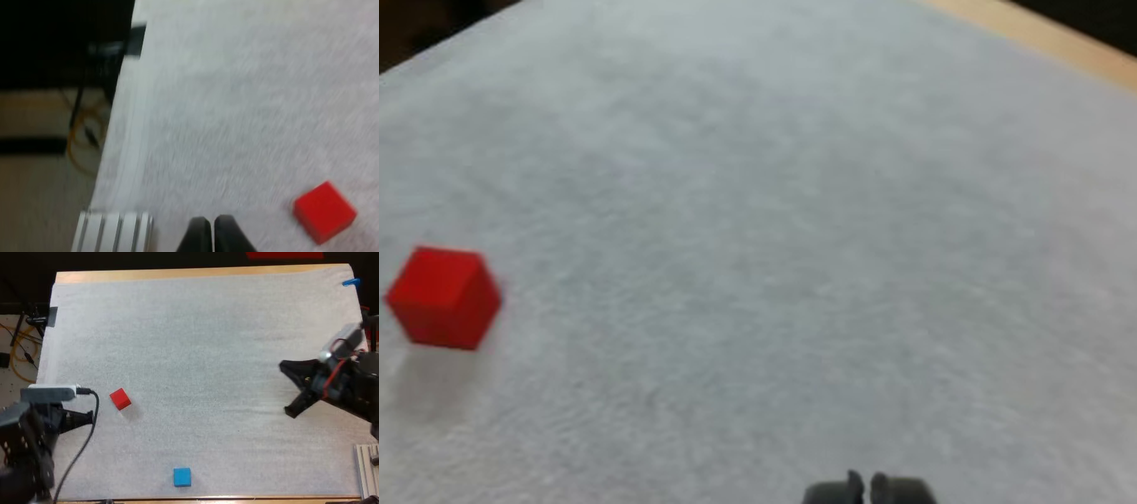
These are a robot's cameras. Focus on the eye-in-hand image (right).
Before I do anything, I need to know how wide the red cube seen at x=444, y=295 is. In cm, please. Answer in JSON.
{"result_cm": 5.9}
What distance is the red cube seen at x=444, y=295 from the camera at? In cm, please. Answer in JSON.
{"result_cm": 53.3}
